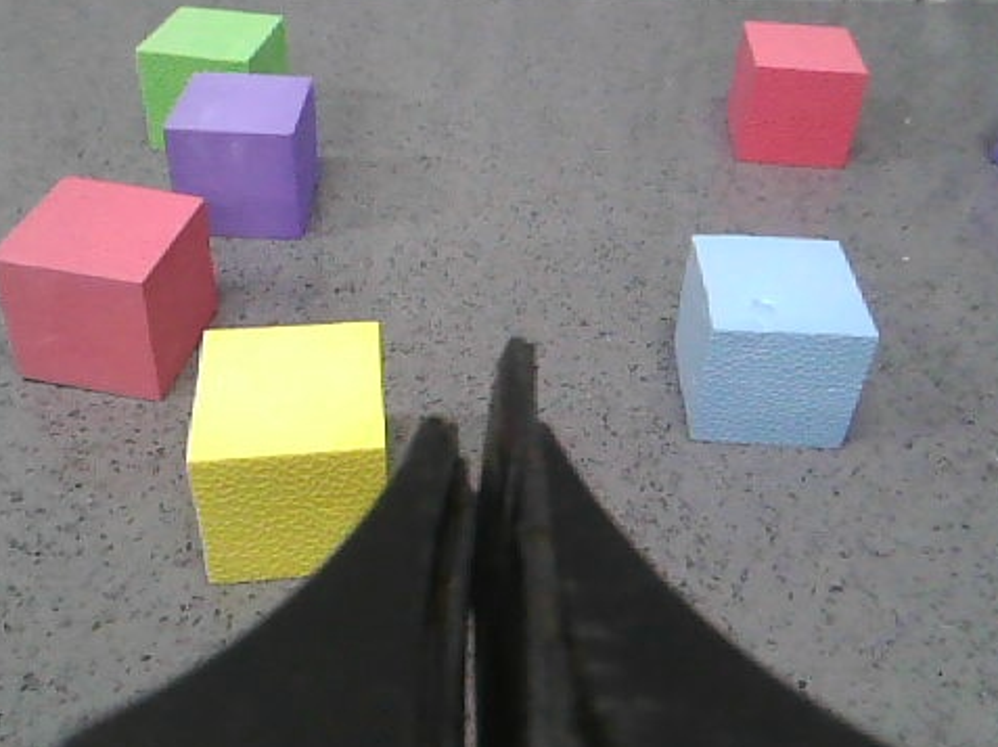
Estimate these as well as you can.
How much is the width of the yellow cube near column 287, row 442 in centimeters? Number only.
5.9
Give me the depth of the red cube near column 105, row 275. (Unit: centimeters) Number only.
37.8
Before I go further, how long is the yellow cube near column 287, row 442 in centimeters? Number only.
8.3
